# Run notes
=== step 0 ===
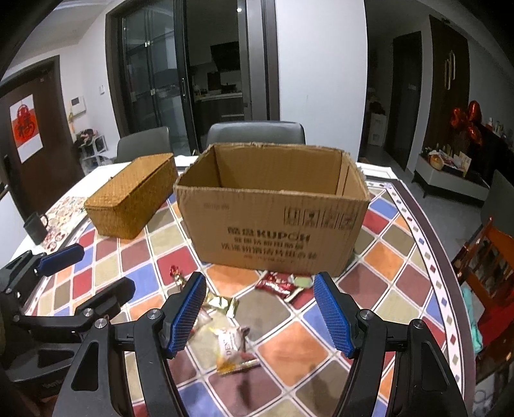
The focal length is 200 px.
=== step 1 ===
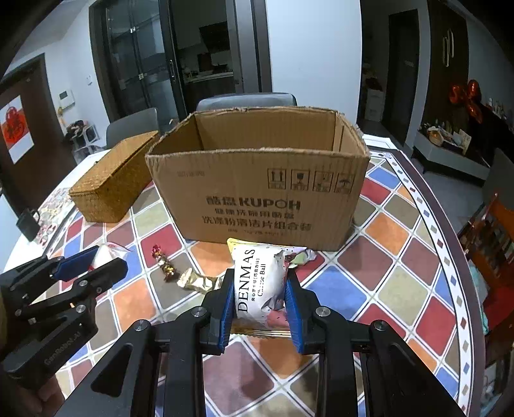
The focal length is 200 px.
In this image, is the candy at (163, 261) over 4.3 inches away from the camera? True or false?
true
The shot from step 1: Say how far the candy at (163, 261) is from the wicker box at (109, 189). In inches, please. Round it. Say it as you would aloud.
eight inches
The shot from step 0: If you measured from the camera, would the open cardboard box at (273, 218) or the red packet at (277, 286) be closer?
the open cardboard box
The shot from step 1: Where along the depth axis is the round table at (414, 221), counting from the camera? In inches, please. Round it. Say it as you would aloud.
eleven inches
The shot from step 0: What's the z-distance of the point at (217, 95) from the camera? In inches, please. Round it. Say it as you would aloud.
one hundred fifteen inches
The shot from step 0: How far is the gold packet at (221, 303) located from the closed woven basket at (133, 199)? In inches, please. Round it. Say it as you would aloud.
eleven inches
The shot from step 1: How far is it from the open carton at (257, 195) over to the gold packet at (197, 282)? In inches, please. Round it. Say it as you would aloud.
five inches
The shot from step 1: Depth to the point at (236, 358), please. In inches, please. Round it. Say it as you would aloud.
seven inches
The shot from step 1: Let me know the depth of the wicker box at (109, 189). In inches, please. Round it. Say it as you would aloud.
twelve inches
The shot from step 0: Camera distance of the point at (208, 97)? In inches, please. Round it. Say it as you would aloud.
one hundred twelve inches
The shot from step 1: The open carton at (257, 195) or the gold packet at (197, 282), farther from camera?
the gold packet
